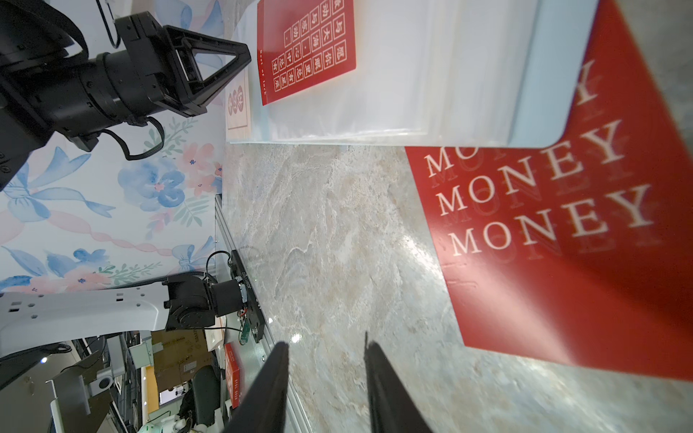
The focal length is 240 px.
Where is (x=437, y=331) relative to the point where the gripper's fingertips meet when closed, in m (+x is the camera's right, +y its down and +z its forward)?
(0.067, 0.018, 0.059)

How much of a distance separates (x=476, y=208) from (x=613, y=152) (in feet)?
0.16

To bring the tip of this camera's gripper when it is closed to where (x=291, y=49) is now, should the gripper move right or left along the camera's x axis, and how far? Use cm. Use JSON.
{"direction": "left", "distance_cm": 3.6}

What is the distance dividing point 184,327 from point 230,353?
34.0 centimetres

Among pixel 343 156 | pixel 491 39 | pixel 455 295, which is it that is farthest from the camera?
pixel 343 156

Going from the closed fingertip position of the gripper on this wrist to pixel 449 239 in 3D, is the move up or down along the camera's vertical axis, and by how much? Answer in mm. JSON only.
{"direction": "up", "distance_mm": 38}

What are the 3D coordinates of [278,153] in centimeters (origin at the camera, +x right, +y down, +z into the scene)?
(-7.0, -7.7, 31.9)

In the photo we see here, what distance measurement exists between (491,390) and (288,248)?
0.25m

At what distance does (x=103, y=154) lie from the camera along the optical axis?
1.691 feet

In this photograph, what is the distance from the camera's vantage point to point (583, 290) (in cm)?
9.7

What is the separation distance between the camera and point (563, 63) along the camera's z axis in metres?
0.09

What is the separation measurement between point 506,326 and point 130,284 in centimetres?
91.7

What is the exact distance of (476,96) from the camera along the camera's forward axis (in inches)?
4.59

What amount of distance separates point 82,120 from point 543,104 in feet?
1.19

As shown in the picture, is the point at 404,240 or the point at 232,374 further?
the point at 232,374

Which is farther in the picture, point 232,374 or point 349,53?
point 232,374

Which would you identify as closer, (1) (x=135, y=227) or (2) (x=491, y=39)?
(2) (x=491, y=39)

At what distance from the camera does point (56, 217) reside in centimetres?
53.5

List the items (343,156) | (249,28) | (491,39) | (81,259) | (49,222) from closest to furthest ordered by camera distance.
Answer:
(491,39), (343,156), (249,28), (49,222), (81,259)

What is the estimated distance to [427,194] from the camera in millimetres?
148

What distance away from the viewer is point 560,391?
10.7 cm

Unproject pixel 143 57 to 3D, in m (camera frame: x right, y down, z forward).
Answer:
(-0.167, -0.132, 0.215)

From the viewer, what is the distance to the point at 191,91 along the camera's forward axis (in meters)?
0.25

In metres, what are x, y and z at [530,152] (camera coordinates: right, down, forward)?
(0.086, -0.026, 0.105)

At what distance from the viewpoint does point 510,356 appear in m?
0.12

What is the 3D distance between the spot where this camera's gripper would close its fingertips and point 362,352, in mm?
144

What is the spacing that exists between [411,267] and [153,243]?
0.76 meters
